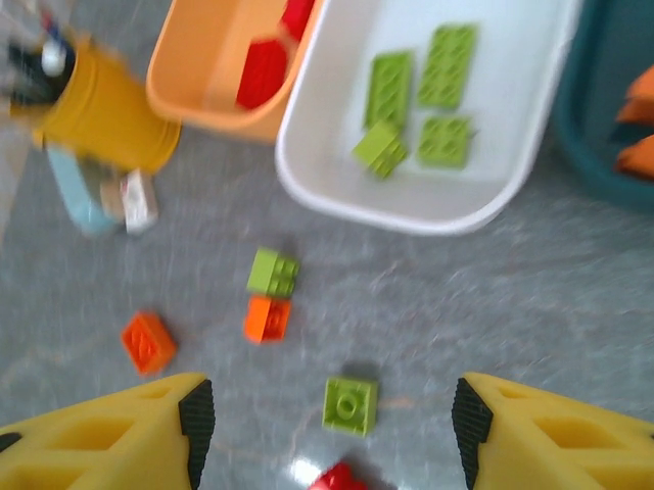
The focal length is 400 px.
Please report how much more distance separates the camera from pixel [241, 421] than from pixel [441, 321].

5.0 cm

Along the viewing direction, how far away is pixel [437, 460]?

25.8 cm

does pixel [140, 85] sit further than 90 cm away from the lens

no

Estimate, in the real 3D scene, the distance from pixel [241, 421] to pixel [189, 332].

9.4 cm

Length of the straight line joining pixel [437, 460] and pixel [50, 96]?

42.6 cm

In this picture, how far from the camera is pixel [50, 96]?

34.7 cm

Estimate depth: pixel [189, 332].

36.5 cm

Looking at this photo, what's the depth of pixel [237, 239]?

36.2 cm

